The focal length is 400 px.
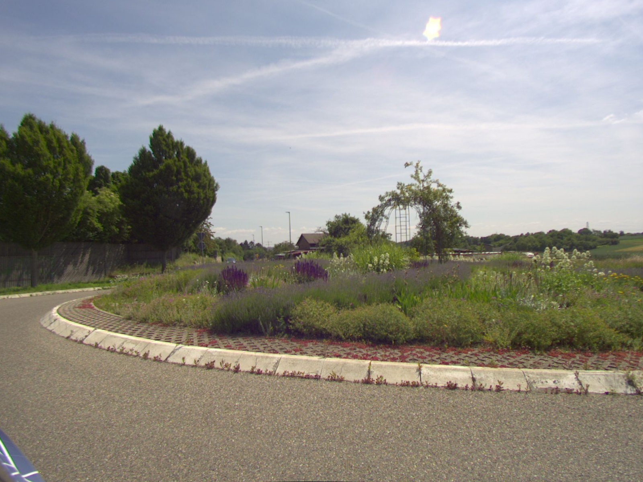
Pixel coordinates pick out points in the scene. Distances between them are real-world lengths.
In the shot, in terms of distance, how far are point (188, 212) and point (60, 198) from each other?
8.97 m

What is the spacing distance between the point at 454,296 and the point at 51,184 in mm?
22256

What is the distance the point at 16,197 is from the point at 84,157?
4.35m

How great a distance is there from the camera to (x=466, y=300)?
5.58 meters

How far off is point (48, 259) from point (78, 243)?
9.47 feet

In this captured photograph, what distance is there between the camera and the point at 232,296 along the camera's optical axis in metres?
7.77

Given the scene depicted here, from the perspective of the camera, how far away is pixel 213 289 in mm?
8383

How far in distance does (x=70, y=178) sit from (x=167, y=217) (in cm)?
790

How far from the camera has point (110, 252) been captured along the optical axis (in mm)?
33277

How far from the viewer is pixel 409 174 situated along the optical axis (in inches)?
605

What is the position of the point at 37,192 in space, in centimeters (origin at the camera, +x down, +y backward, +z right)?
(-238, -2017, -1444)

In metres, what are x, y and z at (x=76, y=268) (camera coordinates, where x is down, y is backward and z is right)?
(1.97, -29.56, -18.21)

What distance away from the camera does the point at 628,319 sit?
5.19m

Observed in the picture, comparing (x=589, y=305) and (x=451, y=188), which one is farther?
(x=451, y=188)

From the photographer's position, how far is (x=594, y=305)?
6.14m

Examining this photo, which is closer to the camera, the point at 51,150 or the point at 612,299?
the point at 612,299

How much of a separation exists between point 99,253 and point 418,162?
2756 cm

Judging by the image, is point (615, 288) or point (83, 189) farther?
point (83, 189)

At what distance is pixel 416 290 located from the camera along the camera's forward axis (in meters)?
6.66

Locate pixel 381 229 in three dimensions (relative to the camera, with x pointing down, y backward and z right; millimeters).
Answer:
(-409, -15213, 2296)

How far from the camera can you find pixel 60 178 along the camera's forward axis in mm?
21111

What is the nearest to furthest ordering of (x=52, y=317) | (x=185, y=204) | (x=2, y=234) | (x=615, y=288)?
(x=615, y=288) < (x=52, y=317) < (x=2, y=234) < (x=185, y=204)

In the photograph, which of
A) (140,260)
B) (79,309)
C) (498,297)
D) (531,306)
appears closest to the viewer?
(531,306)
